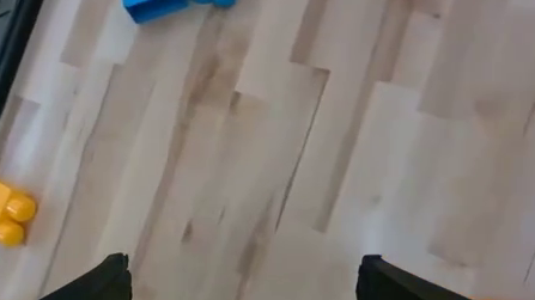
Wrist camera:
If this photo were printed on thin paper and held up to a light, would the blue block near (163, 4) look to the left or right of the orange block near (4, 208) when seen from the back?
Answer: Left.
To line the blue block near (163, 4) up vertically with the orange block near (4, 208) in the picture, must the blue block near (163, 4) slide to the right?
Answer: No.
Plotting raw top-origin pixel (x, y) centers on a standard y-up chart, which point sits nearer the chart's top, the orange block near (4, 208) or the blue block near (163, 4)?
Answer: The orange block.
